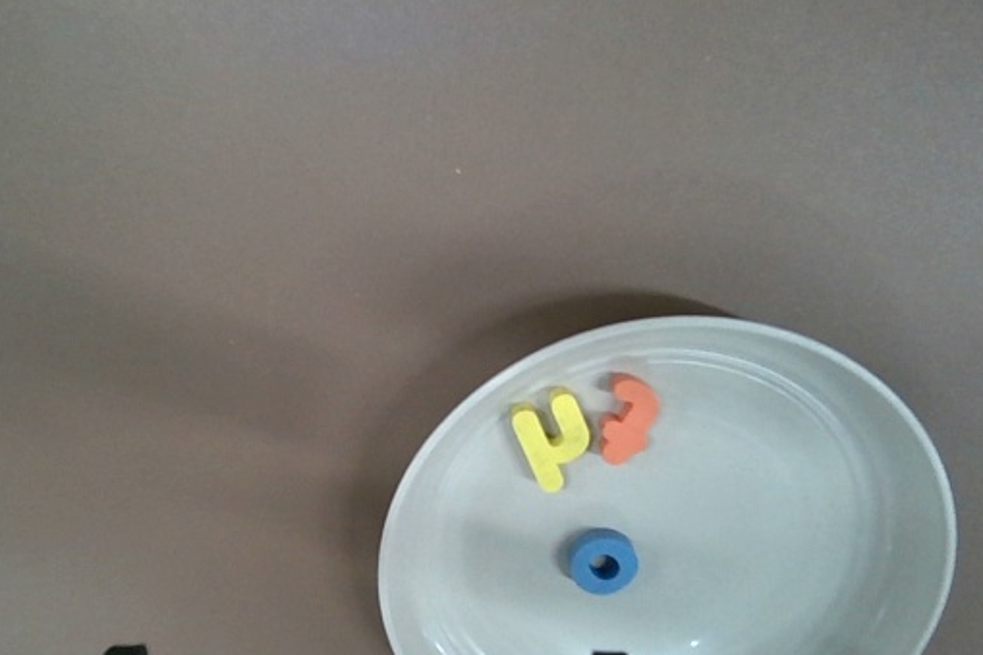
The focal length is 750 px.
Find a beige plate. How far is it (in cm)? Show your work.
Location: (808, 569)
Opposite edges: (379, 580), (955, 518)
Apparent span = √((955 - 379)² + (580 - 518)²) = 579 px
Real span ≈ 19.6 cm
Depth = focal length × real span / apparent span = 750 × 19.6 / 579 = 25.4 cm
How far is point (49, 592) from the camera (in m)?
0.310
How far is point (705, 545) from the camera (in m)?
0.278
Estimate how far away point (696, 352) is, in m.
0.241
